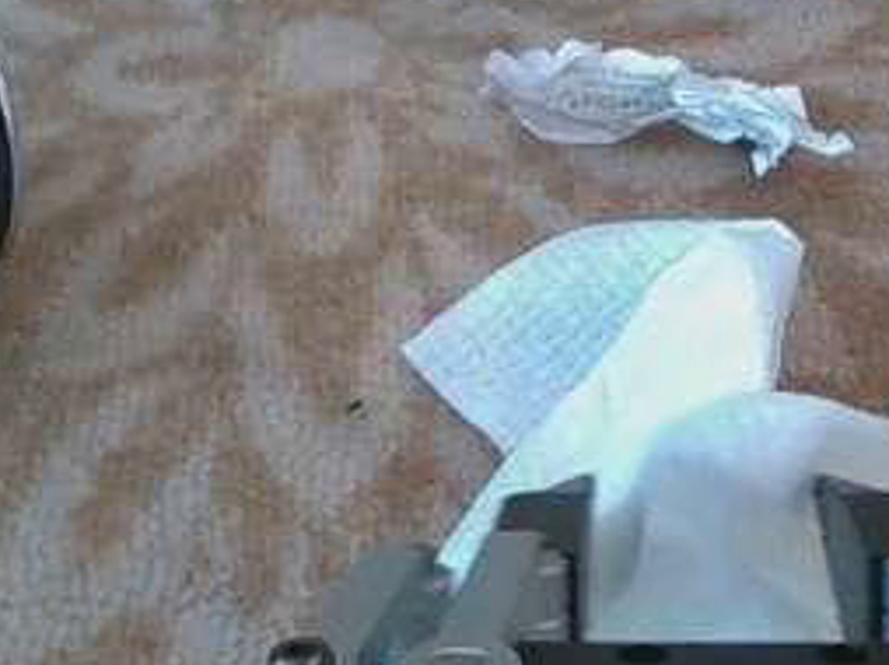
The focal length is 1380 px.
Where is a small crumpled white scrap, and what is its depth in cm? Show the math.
Pixel: (659, 103)
Endpoints: (488, 77), (847, 137)
Span in pixels = √((847 − 488)² + (137 − 77)²) = 364 px
True span ≈ 8.9 cm
Distance = focal length × true span ÷ span in pixels = 1380 × 8.9 ÷ 364 = 33.7 cm
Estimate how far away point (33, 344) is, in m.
0.293
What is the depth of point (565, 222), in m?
0.321
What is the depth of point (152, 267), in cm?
30.9
